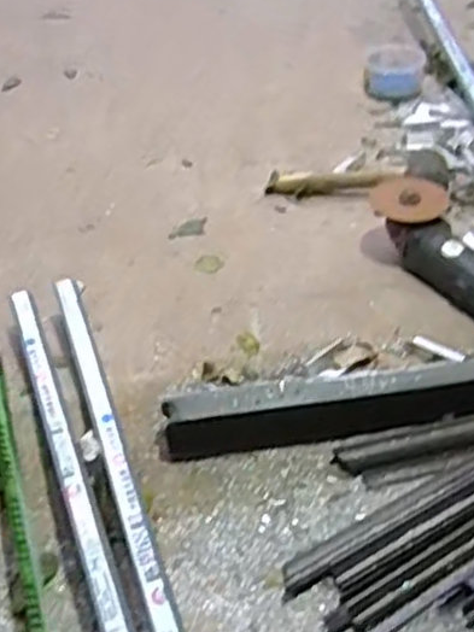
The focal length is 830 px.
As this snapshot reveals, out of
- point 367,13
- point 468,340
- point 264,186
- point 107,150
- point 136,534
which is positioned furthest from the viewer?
point 367,13

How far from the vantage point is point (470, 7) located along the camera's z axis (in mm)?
1892

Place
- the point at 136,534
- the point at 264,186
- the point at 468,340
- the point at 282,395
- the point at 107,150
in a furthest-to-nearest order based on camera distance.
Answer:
1. the point at 107,150
2. the point at 264,186
3. the point at 468,340
4. the point at 282,395
5. the point at 136,534

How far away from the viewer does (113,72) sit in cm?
174.6

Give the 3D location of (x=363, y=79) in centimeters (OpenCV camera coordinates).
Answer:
(24.8, -46.4, 160.9)

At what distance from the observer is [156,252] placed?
1.196 metres

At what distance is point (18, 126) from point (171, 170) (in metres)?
0.352

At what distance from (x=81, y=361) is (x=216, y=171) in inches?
20.46

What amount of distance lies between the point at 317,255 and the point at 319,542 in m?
0.430

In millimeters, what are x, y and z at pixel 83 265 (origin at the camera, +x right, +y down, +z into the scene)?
(-214, -71, 1180)

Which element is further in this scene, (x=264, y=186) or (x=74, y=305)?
(x=264, y=186)

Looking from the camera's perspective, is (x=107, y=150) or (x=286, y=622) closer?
(x=286, y=622)

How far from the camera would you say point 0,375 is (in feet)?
3.242

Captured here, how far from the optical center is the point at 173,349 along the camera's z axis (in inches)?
40.33

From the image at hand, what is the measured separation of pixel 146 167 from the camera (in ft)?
4.623

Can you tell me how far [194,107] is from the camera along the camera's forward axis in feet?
5.153

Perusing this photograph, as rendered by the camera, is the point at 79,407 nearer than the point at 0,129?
Yes

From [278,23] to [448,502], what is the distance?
1335mm

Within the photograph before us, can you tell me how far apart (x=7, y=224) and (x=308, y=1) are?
105.8cm

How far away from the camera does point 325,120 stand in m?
1.503

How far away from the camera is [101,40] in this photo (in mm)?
1885

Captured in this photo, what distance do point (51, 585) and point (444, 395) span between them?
47.6 cm

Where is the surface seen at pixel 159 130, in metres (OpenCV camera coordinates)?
(-0.139, -0.336, 1.510)
